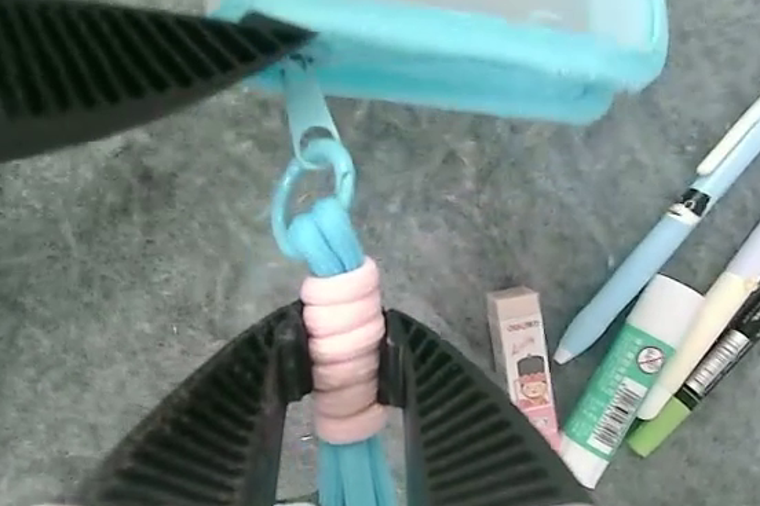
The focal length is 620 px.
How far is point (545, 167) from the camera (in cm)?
24.3
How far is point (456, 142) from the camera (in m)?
0.24
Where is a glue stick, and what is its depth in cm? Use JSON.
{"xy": [629, 382], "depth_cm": 22.9}
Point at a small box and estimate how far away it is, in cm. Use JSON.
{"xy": [525, 354], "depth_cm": 22.5}
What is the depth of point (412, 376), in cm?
11.4
